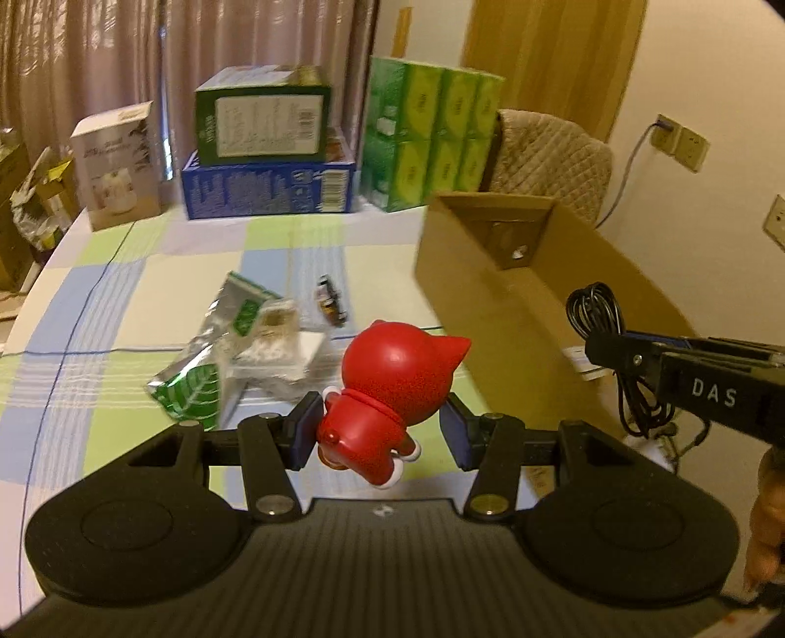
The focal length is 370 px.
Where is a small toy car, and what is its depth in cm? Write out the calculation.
Pixel: (328, 298)
Edge pixels: (320, 277), (340, 326)
Apparent size = √((340 − 320)² + (326 − 277)²) = 53 px
True size ≈ 6.3 cm
Distance from the camera = focal length × true size / apparent size = 370 × 6.3 / 53 = 44.0 cm
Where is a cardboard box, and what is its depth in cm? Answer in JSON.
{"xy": [254, 114], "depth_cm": 45.0}
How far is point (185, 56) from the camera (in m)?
1.027
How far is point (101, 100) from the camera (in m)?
0.995
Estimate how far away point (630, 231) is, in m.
0.814
